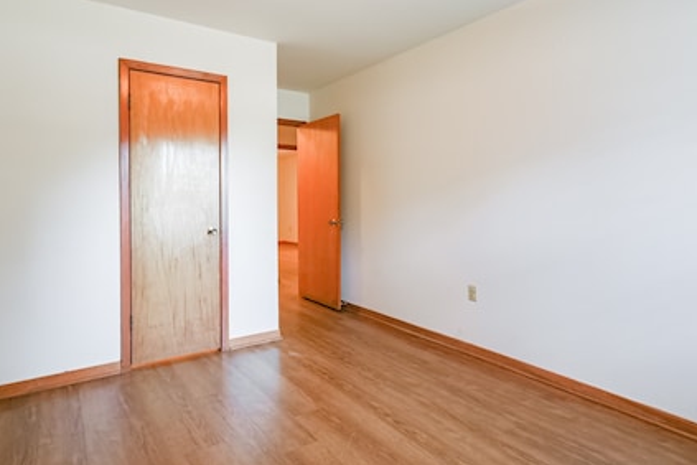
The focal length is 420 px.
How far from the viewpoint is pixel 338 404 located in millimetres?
2511

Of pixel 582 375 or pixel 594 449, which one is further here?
pixel 582 375

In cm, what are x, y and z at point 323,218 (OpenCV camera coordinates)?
(-28, -17, 466)

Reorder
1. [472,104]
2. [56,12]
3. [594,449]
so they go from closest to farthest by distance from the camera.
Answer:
[594,449] < [56,12] < [472,104]

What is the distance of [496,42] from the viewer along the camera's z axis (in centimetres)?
297

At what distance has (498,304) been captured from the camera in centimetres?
311

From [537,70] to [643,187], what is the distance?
39.2 inches

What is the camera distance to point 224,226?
3324 mm

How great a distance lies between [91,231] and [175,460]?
1.59 metres

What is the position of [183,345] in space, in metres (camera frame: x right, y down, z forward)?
(-1.24, 0.83, 3.19)

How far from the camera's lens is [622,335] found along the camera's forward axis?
2470 mm

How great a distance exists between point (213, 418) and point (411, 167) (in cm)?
251

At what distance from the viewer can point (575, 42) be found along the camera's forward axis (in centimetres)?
253

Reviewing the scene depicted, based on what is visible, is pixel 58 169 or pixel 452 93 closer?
pixel 58 169

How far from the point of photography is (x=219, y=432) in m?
2.22

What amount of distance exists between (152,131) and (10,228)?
104 cm

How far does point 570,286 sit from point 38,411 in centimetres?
321

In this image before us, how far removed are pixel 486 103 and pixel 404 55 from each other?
1.09 metres

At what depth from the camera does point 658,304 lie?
7.60ft

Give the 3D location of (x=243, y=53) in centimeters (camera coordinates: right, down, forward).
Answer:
(-86, -147, 332)

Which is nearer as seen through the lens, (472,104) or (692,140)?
(692,140)

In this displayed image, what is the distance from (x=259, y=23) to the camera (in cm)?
305

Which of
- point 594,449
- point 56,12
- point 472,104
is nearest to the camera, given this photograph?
point 594,449
